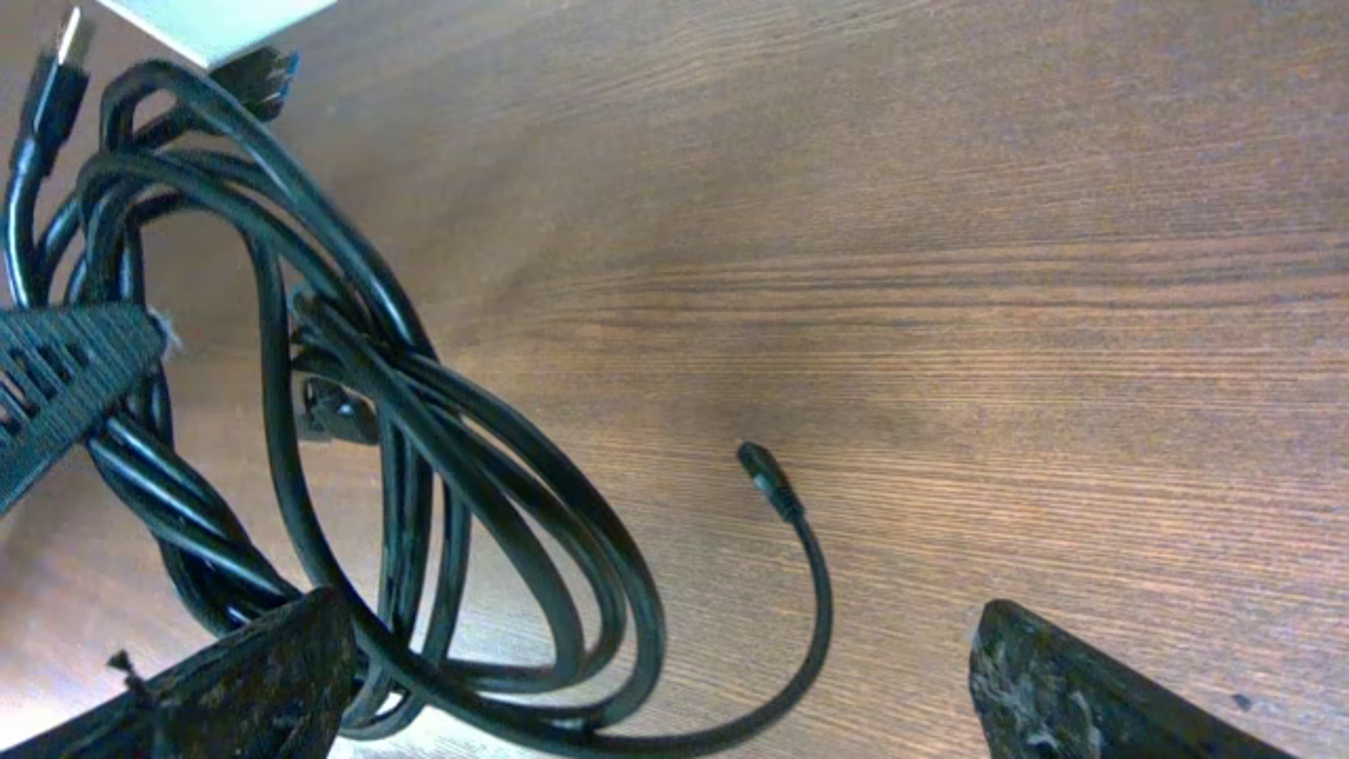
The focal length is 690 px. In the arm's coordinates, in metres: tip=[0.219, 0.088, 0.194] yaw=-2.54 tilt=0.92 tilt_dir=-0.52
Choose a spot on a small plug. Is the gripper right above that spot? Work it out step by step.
Small plug: pixel (766, 473)
Spot straight below the gripper: (939, 642)
Gap right in the picture ≈ -0.066 m
Gap up in the picture ≈ 0.072 m
Picture right, in the arm's axes = (cos(yaw), sin(yaw)) = (cos(-2.54), sin(-2.54)) = (-0.824, -0.566)
Picture up, in the arm's axes = (-sin(yaw), cos(yaw)) = (0.566, -0.824)
Move = gap right × picture right + gap up × picture up = -0.066 × (-0.824, -0.566) + 0.072 × (0.566, -0.824) = (0.095, -0.022) m
New position = tip + move = (0.219, 0.088) + (0.095, -0.022) = (0.314, 0.066) m
Length of the move = √(0.095² + (-0.022)²) = 0.098 m
Lined up (within 0.02 m)? 0.098 ≥ 0.02, so no
